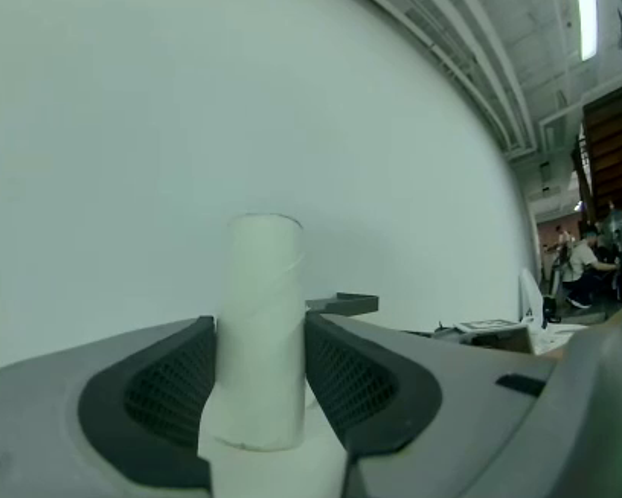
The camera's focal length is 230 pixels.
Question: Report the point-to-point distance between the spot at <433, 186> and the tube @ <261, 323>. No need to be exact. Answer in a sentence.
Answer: The direct distance between the spot at <433, 186> and the tube @ <261, 323> works out to 88 centimeters.

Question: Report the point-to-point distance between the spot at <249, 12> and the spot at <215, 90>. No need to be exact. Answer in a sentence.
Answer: The direct distance between the spot at <249, 12> and the spot at <215, 90> works out to 33 centimeters.

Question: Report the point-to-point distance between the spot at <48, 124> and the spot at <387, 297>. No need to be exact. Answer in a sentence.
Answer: The direct distance between the spot at <48, 124> and the spot at <387, 297> works out to 71 centimeters.

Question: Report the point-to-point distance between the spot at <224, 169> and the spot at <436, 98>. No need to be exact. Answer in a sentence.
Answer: The direct distance between the spot at <224, 169> and the spot at <436, 98> works out to 145 centimeters.

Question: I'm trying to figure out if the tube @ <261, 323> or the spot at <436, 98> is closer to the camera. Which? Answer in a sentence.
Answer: Between the tube @ <261, 323> and the spot at <436, 98>, the one that comes first in depth is the tube @ <261, 323>.

